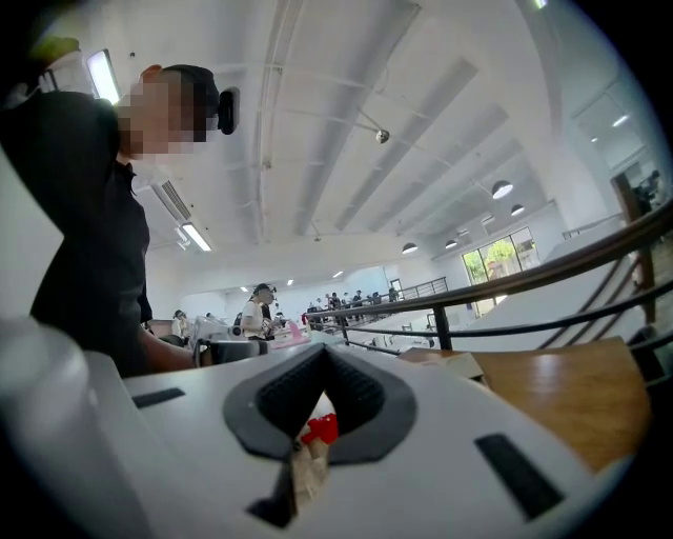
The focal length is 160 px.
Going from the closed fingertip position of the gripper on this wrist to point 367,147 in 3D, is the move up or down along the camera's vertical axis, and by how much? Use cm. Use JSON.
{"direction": "up", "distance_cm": 241.8}

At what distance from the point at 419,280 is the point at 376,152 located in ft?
16.841

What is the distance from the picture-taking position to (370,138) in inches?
95.29

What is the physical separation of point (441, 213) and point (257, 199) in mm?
5913

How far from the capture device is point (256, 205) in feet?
9.964

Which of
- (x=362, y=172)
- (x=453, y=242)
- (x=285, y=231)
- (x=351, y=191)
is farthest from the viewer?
(x=453, y=242)

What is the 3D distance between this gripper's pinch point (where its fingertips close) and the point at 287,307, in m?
5.276

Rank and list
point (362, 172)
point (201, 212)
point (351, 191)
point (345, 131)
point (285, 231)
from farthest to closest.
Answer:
point (285, 231), point (351, 191), point (362, 172), point (201, 212), point (345, 131)

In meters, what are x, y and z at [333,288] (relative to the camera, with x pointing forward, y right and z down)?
(5.676, 0.179, 0.742)

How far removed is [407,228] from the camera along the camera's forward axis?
222.09 inches

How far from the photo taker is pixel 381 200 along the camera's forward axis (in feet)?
14.219

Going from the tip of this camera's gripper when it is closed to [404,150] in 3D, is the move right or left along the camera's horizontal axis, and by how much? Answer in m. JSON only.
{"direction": "right", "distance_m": 1.548}

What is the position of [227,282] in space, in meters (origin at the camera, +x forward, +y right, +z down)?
(4.032, -2.848, 0.402)

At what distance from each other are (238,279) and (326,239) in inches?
117.36

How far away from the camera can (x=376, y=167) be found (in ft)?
10.602

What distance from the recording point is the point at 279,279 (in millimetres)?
4495

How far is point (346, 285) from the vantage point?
583.1cm

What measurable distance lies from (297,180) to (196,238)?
231.8cm

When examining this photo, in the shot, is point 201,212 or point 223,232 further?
point 223,232

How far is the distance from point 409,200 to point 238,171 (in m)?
4.444

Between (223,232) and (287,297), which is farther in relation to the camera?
(287,297)

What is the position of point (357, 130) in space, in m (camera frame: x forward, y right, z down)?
(2.051, 0.452, -2.218)

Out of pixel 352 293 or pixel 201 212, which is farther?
pixel 352 293

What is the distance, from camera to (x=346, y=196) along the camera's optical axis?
4016 mm

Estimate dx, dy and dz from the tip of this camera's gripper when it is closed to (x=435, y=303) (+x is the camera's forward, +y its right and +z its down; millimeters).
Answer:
(665, 599, 143)

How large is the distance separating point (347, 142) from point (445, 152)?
2498 millimetres

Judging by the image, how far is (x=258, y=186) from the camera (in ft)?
8.496
